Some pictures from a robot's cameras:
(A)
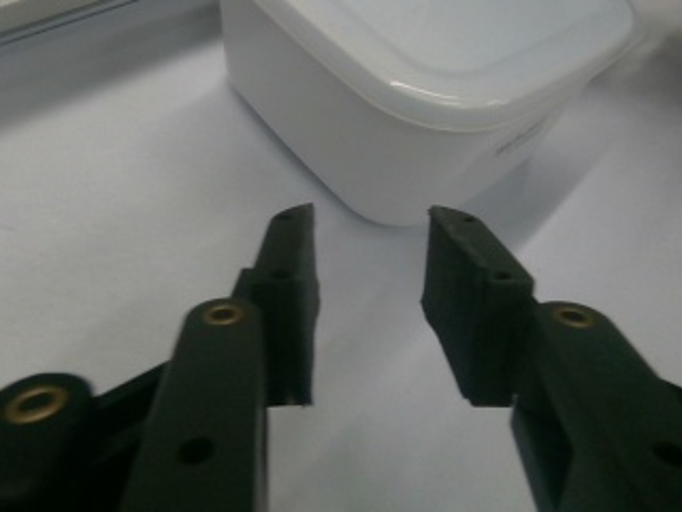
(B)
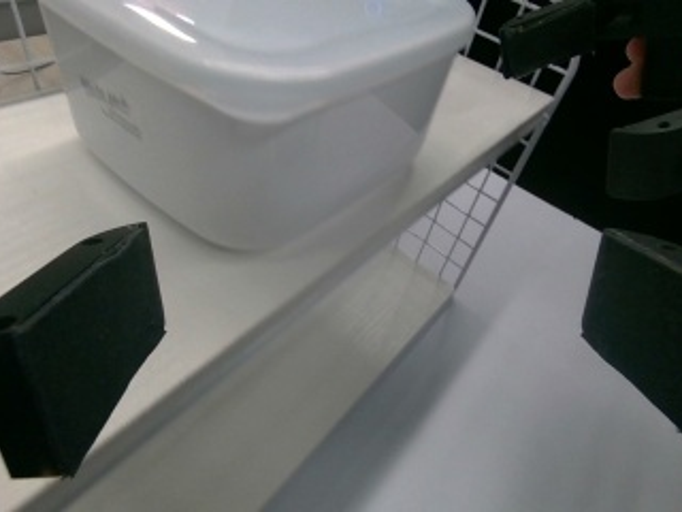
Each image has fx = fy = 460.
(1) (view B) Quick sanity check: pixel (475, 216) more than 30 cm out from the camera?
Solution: Yep.
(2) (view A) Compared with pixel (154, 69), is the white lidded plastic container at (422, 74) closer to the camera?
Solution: Yep.
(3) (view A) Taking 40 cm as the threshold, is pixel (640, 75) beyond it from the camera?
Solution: Nope.
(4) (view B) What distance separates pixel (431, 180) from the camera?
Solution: Maybe 21.3 cm.
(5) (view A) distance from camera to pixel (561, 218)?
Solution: 18.7 cm or so.
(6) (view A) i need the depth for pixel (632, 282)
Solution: I'd say 17.5 cm.
